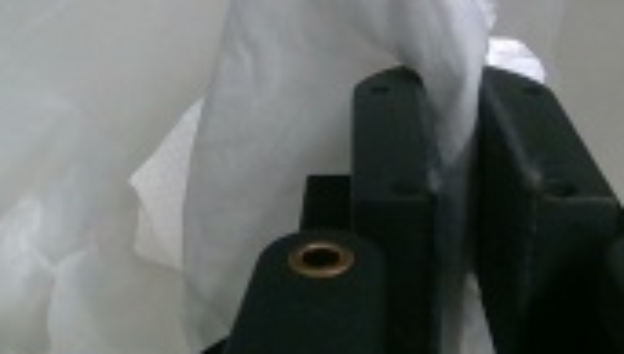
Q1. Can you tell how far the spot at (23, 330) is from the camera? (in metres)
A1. 0.237

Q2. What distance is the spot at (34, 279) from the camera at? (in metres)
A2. 0.244

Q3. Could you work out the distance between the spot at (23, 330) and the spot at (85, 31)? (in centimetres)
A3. 8.7

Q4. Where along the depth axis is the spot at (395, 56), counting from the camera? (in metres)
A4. 0.112

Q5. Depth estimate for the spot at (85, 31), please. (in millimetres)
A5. 235

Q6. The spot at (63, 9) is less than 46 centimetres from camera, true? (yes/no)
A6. yes

